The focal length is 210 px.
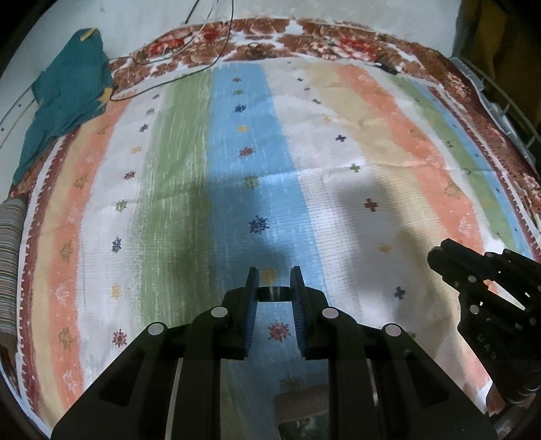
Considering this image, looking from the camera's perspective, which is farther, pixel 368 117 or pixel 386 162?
pixel 368 117

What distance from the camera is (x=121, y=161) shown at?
26.9 centimetres

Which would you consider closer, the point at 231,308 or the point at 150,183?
the point at 231,308

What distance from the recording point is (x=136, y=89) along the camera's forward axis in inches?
15.13

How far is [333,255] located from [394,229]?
0.297ft

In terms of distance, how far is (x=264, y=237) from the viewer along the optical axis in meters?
0.23

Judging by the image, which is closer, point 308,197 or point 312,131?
point 308,197

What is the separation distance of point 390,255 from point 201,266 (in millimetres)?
214

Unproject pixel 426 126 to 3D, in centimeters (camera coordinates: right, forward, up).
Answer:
(35.0, 34.2, 22.1)

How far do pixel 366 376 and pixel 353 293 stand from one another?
168mm

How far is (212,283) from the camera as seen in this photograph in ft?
0.66

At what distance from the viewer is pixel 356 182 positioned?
0.25 meters

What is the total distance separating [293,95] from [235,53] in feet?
1.00

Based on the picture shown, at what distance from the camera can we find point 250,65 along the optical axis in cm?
41.0

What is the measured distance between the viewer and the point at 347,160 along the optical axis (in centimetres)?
27.0

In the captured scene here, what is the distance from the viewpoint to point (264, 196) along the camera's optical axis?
246mm

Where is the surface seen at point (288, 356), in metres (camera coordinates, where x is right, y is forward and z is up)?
(0.014, 0.172, -0.130)

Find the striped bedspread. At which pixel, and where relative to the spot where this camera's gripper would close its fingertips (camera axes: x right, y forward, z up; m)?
(338, 135), offset (0.100, 0.164, 0.173)
